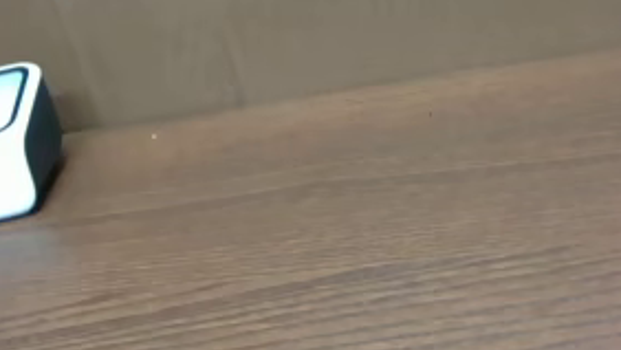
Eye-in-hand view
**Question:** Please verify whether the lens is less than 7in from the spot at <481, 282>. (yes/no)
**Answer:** no

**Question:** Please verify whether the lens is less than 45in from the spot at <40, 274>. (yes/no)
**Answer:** yes

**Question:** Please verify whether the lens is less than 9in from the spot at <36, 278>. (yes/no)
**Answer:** no

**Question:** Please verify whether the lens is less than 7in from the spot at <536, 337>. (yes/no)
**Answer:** no

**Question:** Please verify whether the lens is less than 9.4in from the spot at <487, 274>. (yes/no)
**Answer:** no

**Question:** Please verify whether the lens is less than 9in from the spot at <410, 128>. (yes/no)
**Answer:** no

